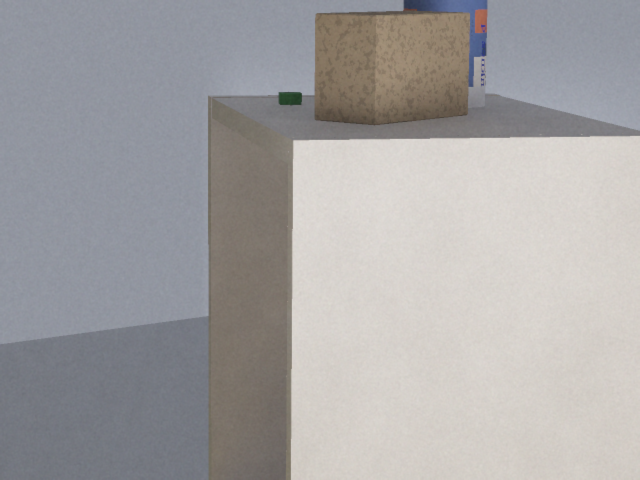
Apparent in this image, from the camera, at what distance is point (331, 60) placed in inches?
44.42

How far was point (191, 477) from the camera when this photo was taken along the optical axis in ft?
15.063

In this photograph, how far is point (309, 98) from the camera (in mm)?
1324

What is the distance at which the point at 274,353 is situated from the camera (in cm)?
136.4

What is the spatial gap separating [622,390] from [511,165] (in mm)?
162

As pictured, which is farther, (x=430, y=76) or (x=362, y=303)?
(x=430, y=76)

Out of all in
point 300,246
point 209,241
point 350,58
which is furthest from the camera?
point 209,241

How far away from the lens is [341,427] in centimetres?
104.5

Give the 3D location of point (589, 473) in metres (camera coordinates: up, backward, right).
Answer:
(-0.146, -1.084, 0.169)

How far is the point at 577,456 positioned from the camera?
1.080 meters

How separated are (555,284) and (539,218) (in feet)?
0.140

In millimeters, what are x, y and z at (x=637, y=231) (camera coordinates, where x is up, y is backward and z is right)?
(5, -1065, 195)

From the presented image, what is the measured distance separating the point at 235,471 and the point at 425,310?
38.0cm

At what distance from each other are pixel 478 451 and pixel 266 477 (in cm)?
34.8

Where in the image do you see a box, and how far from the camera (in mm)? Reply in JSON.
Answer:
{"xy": [391, 66], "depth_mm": 1119}

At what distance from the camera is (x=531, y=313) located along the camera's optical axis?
3.473ft

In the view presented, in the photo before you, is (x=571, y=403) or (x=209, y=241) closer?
(x=571, y=403)

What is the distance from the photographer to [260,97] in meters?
1.329
